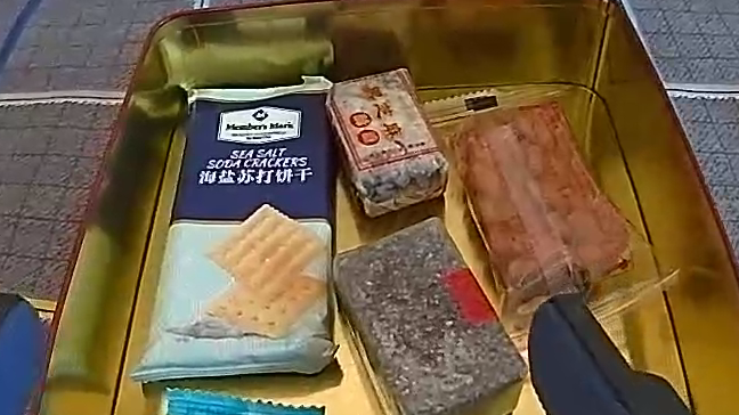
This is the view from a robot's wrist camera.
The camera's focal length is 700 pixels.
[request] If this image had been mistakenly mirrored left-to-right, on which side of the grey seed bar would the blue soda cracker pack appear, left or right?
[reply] right
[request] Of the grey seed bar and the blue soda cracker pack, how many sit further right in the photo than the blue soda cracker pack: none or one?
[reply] one
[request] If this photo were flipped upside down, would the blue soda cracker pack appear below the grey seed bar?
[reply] yes
